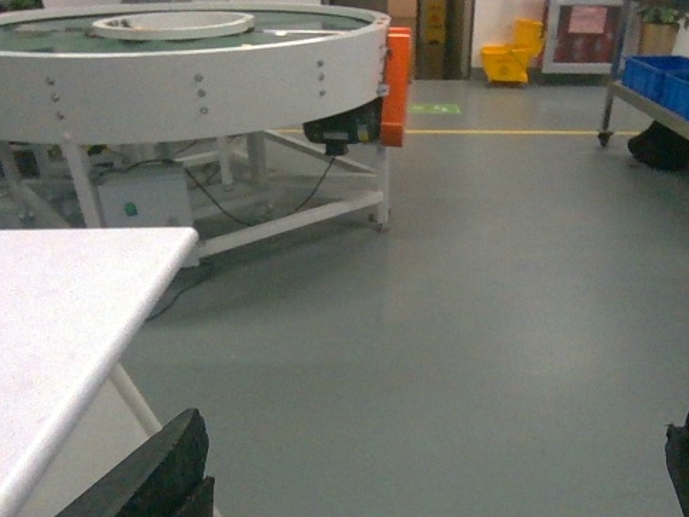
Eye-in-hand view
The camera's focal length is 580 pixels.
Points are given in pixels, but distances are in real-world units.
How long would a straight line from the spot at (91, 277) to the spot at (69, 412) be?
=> 23.0 cm.
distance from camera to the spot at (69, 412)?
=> 49.2 cm.
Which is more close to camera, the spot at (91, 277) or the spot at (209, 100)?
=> The spot at (91, 277).
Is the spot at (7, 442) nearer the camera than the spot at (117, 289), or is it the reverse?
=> The spot at (7, 442).
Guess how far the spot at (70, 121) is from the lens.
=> 166.0 cm.
